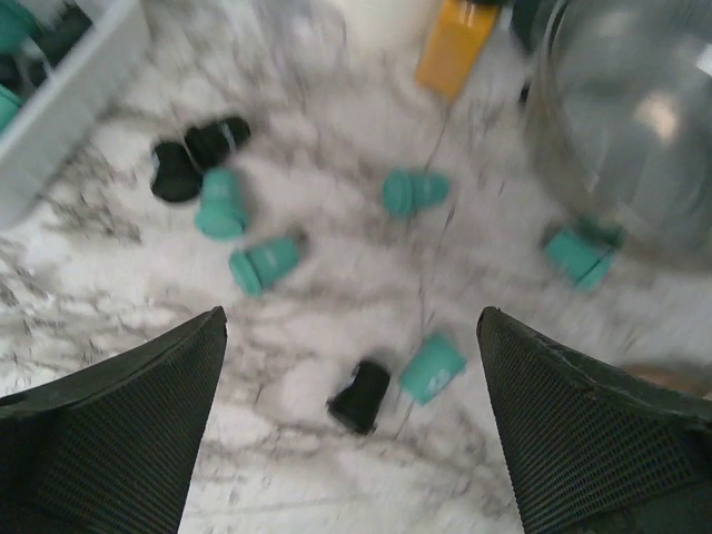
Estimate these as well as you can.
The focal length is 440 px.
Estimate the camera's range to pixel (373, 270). About 13 inches from the camera.
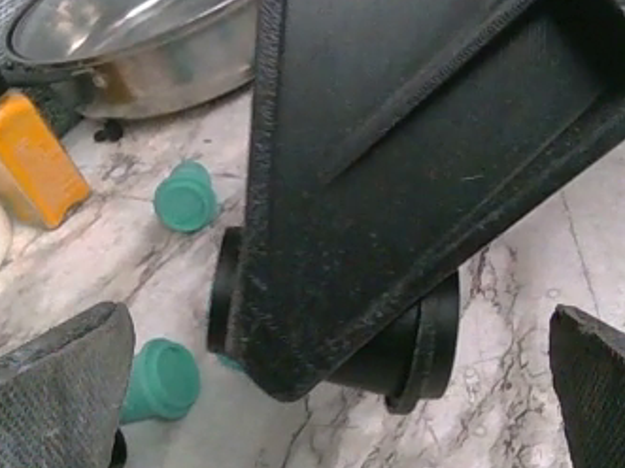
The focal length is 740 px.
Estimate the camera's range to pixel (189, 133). About 21 inches from the camera.
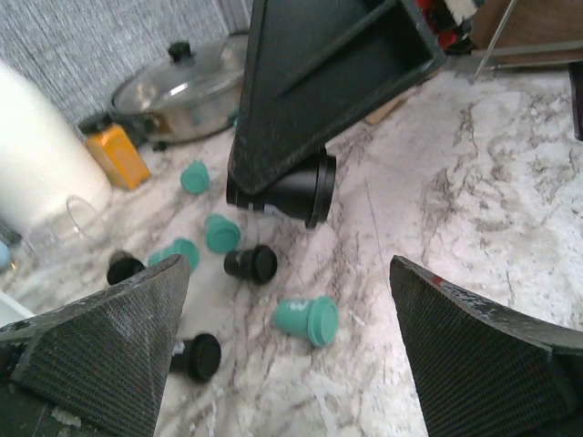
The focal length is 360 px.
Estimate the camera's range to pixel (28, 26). About 20 inches from the camera.
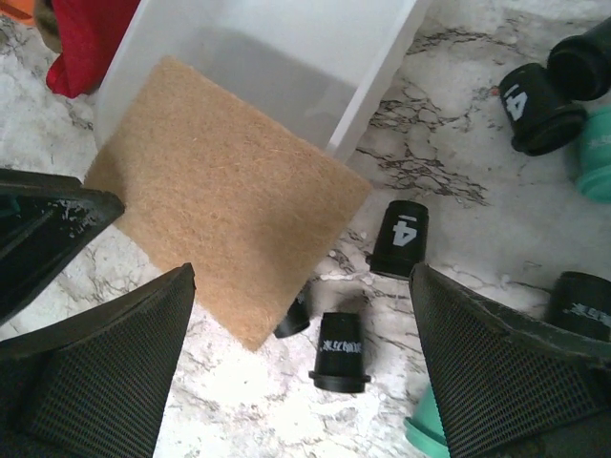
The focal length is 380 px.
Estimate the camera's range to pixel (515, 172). About 9 inches from the camera.
